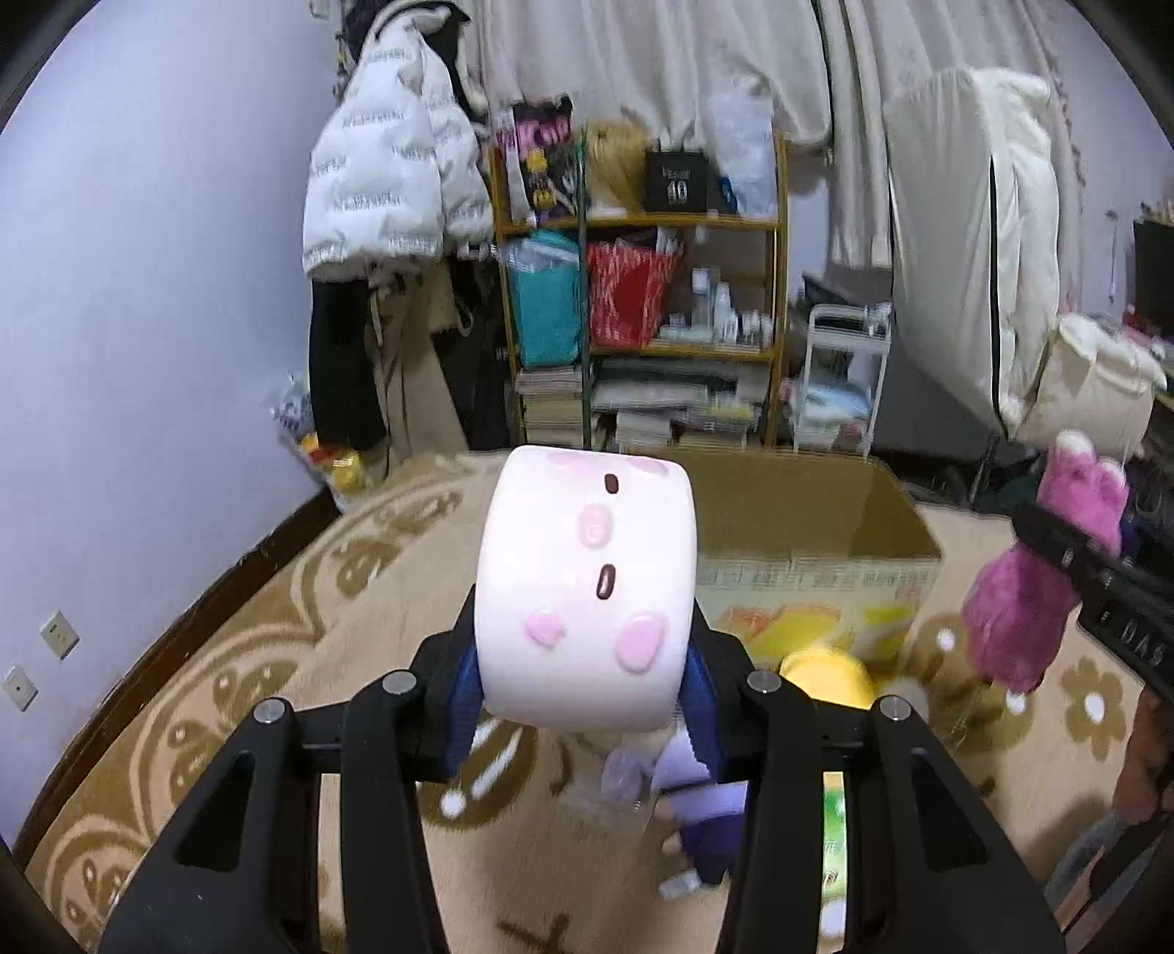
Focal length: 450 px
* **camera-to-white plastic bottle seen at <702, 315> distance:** 42.5 inches
